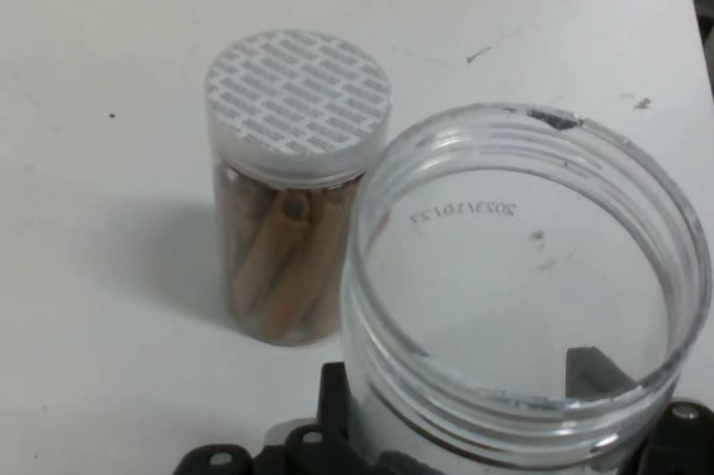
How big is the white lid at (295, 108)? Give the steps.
Real size ≈ 6.0 cm
Opposite edges: (208, 108), (389, 108)
Size in pixels = 389 - 208 = 181 px
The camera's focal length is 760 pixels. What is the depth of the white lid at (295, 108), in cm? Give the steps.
Distance from the camera = focal length · real size / size in pixels = 760 · 6.0 / 181 = 25.2 cm
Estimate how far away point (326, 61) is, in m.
0.269
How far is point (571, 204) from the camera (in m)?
0.180
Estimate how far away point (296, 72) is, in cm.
26.5
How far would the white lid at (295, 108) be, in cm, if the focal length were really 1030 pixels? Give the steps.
Distance from the camera = focal length · real size / size in pixels = 1030 · 6.0 / 181 = 34.1 cm
